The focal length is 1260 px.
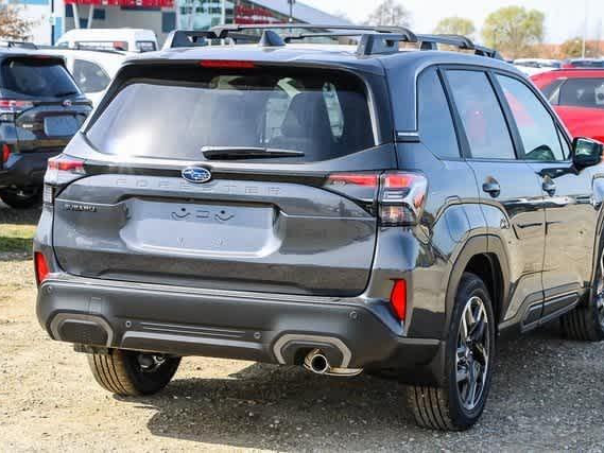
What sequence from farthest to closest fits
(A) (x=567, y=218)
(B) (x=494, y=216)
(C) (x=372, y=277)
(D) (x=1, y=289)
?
(D) (x=1, y=289) > (A) (x=567, y=218) > (B) (x=494, y=216) > (C) (x=372, y=277)

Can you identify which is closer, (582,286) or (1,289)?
(582,286)

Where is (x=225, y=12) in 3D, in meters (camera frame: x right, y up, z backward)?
(-4.16, 11.67, -68.41)

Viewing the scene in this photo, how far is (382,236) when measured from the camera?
4943mm

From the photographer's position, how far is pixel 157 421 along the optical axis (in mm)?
5807

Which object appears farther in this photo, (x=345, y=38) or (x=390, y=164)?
(x=345, y=38)

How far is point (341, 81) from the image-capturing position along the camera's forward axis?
520 centimetres

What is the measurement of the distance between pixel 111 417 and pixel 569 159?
311cm

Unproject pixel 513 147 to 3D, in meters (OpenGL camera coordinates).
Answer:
(1.10, 0.41, -6.50)

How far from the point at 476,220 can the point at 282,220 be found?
1.05m

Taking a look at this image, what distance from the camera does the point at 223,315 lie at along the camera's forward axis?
5046mm

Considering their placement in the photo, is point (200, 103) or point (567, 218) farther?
point (567, 218)

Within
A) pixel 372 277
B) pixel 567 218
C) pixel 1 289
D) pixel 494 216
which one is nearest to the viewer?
pixel 372 277

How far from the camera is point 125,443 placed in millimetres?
5425

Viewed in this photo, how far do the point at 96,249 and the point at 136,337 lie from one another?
0.41m

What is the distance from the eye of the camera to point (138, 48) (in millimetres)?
31600

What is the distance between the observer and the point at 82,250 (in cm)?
530

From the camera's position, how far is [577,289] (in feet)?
24.1

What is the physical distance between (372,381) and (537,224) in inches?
47.5

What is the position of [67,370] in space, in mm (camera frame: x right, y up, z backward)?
(-1267, -780, -6793)

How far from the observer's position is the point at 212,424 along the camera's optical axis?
5762 mm

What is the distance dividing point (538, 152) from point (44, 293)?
9.55 feet

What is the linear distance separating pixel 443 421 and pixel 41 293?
1861 millimetres
